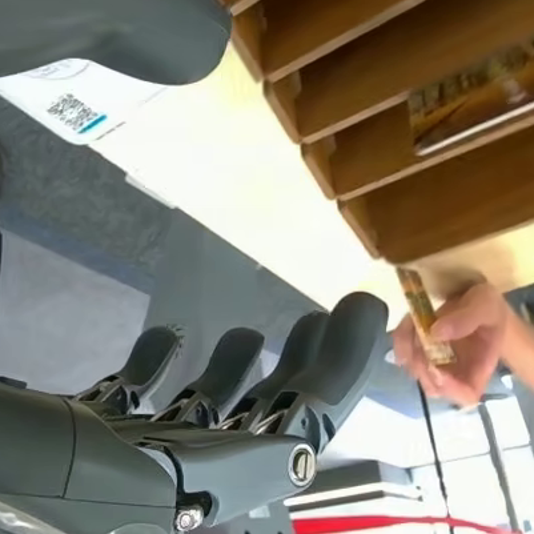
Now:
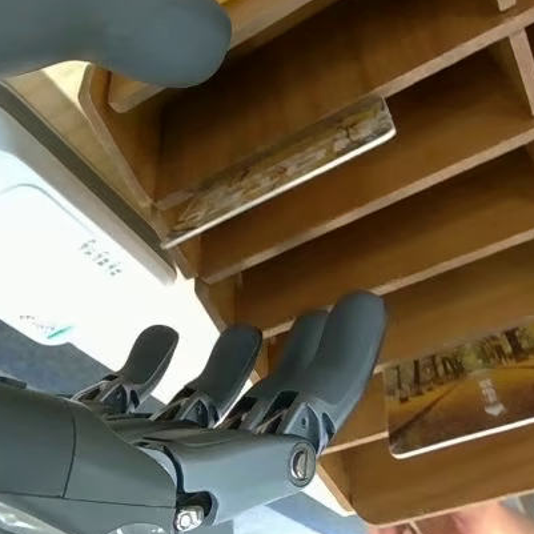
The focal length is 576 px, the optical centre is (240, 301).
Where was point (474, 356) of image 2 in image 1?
[499, 65]
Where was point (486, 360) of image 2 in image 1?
[511, 66]
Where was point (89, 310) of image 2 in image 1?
[115, 100]
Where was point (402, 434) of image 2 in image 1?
[426, 136]
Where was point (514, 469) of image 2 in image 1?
[533, 200]
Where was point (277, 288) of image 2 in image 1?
[302, 23]
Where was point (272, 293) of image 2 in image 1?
[297, 29]
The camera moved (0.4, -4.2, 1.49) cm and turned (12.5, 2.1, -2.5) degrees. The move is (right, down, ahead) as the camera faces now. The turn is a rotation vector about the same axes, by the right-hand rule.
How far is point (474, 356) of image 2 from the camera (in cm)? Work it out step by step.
Same point in image 1: (499, 65)
Lens distortion: small
With the camera's turn undone = (499, 65) rotated by (-12.5, -2.1, 2.5) degrees = (466, 214)
Disparity in y = 214 - 356 = -142 px
Pixels from centre = 214 - 301 = -87 px
Depth = (focal length * move down - pixels from centre * move ahead) / disparity = (576 * (-4.2) - (-87) * 1.49) / (-142) = (-2419.2 - (-129.63)) / (-142) = -2289.57 / (-142) = 16.1 cm
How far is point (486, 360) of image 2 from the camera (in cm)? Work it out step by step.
Same point in image 1: (511, 66)
Lens distortion: small
With the camera's turn undone = (511, 66) rotated by (-12.5, -2.1, 2.5) degrees = (477, 215)
Disparity in y = 215 - 360 = -145 px
Pixels from centre = 215 - 301 = -86 px
Depth = (focal length * move down - pixels from centre * move ahead) / disparity = (576 * (-4.2) - (-86) * 1.49) / (-145) = (-2419.2 - (-128.14)) / (-145) = -2291.06 / (-145) = 15.8 cm
